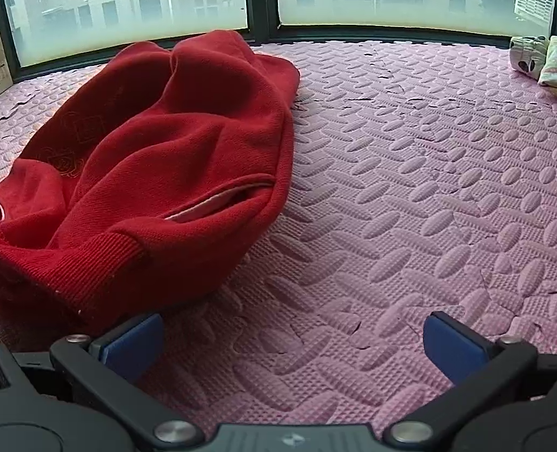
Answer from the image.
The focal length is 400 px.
Depth estimate for the sweater @ (142, 179), please. Don't use digits. Two hundred twenty-three millimetres.
Depth estimate for the spot at (77, 353), please. Don't use digits. Seventy-eight millimetres.
Depth estimate for the spot at (177, 172), please. Don't use digits. Two hundred twenty-eight millimetres.
Depth estimate for the spot at (382, 367), please. Don't use digits. One hundred sixty-nine millimetres.
Depth estimate for the spot at (340, 107), please. Don't use digits. Four hundred two millimetres.
